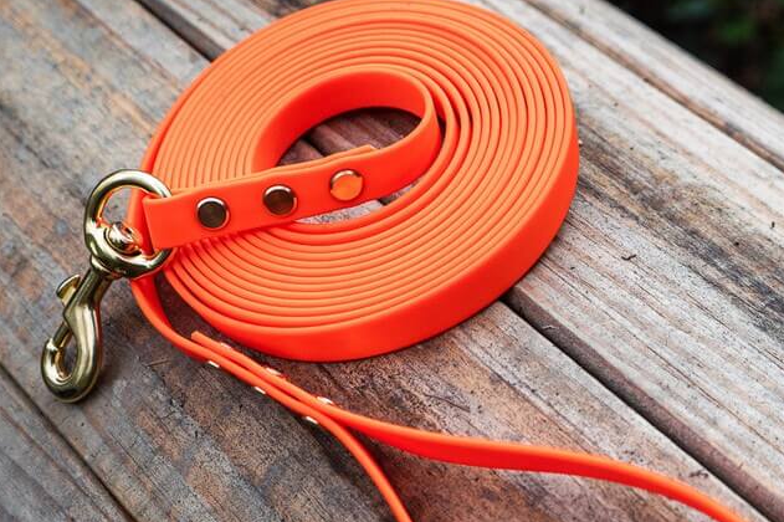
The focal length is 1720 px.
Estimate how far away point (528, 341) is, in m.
0.484
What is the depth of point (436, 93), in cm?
52.4
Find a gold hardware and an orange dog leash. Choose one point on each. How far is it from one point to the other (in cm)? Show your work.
Gold hardware: at (92, 287), depth ≈ 50.1 cm
Orange dog leash: at (385, 274), depth ≈ 49.3 cm
Offset across the image ≈ 8.6 cm
Depth offset = 50.1 - 49.3 = 0.8 cm
Straight-line distance = sqrt(offset across the image^2 + depth offset^2) = sqrt(8.6^2 + 0.8^2) = 8.6 cm
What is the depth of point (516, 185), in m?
0.500
